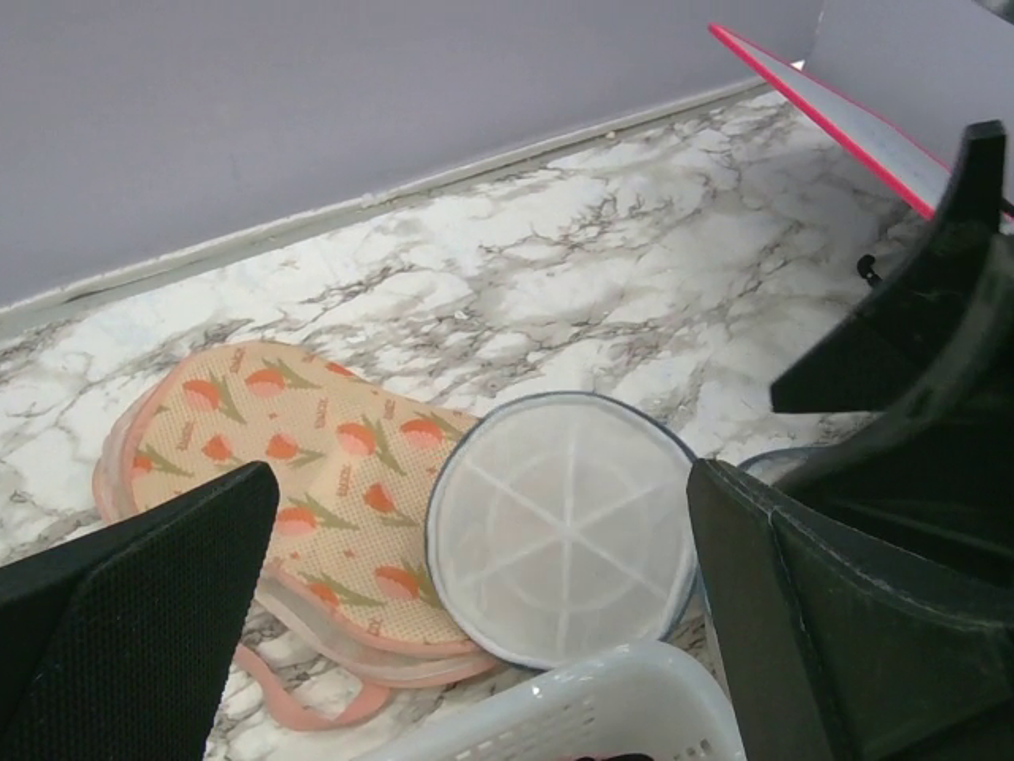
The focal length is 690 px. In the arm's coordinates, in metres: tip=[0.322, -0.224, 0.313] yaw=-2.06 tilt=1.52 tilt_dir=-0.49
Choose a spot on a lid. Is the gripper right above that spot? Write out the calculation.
Lid: pixel (561, 546)
Spot straight below the gripper: (478, 695)
Offset right in the image ~ 0.043 m
Offset up in the image ~ 0.081 m
Image right, in the arm's axes = (cos(yaw), sin(yaw)) = (cos(-2.06), sin(-2.06)) = (-0.470, -0.883)
Image up, in the arm's axes = (-sin(yaw), cos(yaw)) = (0.883, -0.470)
Move = offset right * image right + offset up * image up = 0.043 * (-0.470, -0.883) + 0.081 * (0.883, -0.470) = (0.051, -0.076) m
New position = tip + move = (0.322, -0.224) + (0.051, -0.076) = (0.373, -0.300) m
Length of the move = sqrt(0.051**2 + (-0.076)**2) = 0.092 m
Lined up (within 0.02 m)? 0.092 >= 0.02, so no
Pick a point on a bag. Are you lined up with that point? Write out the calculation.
Bag: pixel (254, 400)
Spot straight below the gripper: (478, 695)
Offset right in the image ~ -0.161 m
Offset up in the image ~ 0.210 m
Image right, in the arm's axes = (cos(yaw), sin(yaw)) = (cos(-2.06), sin(-2.06)) = (-0.470, -0.883)
Image up, in the arm's axes = (-sin(yaw), cos(yaw)) = (0.883, -0.470)
Move = offset right * image right + offset up * image up = -0.161 * (-0.470, -0.883) + 0.210 * (0.883, -0.470) = (0.261, 0.043) m
New position = tip + move = (0.322, -0.224) + (0.261, 0.043) = (0.583, -0.181) m
Length of the move = sqrt(0.261**2 + 0.043**2) = 0.265 m
Lined up (within 0.02 m)? 0.265 >= 0.02, so no
